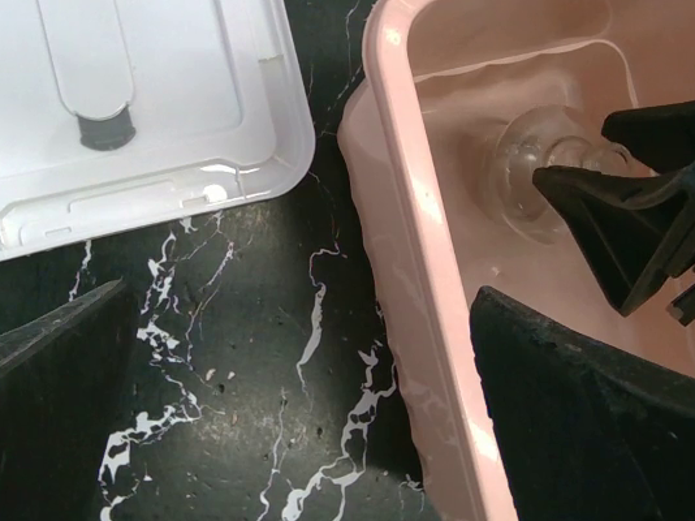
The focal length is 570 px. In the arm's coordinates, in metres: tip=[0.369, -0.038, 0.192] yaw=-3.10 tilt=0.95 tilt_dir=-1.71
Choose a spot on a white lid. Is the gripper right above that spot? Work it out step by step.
White lid: at (37, 20)
Spot straight below the gripper: (234, 273)
Offset right in the image ≈ -0.106 m
Offset up in the image ≈ 0.136 m
Image right, in the arm's axes = (cos(yaw), sin(yaw)) = (cos(-3.10), sin(-3.10)) = (-0.999, -0.042)
Image up, in the arm's axes = (-sin(yaw), cos(yaw)) = (0.042, -0.999)
Move = offset right · image right + offset up · image up = -0.106 · (-0.999, -0.042) + 0.136 · (0.042, -0.999) = (0.112, -0.131) m
Target = tip + move = (0.369, -0.038) + (0.112, -0.131) = (0.481, -0.169) m
Distance to move = √(0.112² + (-0.131)²) = 0.172 m
Lined up (within 0.02 m)? 0.172 ≥ 0.02, so no
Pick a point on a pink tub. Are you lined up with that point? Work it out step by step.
Pink tub: at (669, 16)
Spot straight below the gripper: (234, 273)
Offset right in the image ≈ 0.207 m
Offset up in the image ≈ 0.129 m
Image right, in the arm's axes = (cos(yaw), sin(yaw)) = (cos(-3.10), sin(-3.10)) = (-0.999, -0.042)
Image up, in the arm's axes = (-sin(yaw), cos(yaw)) = (0.042, -0.999)
Move = offset right · image right + offset up · image up = 0.207 · (-0.999, -0.042) + 0.129 · (0.042, -0.999) = (-0.201, -0.138) m
Target = tip + move = (0.369, -0.038) + (-0.201, -0.138) = (0.168, -0.176) m
Distance to move = √((-0.201)² + (-0.138)²) = 0.244 m
Lined up (within 0.02 m)? 0.244 ≥ 0.02, so no
